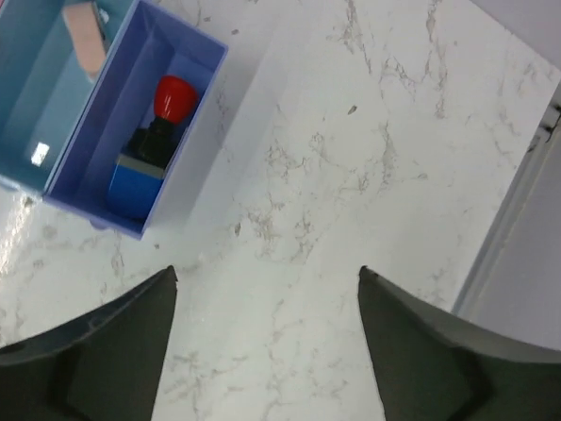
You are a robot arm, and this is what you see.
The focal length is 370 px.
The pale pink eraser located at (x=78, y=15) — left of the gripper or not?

Yes.

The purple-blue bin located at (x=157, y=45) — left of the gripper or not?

Yes.

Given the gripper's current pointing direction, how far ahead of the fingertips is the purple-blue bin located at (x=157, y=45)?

0.263 m.

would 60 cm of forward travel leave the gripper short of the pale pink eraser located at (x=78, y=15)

No.

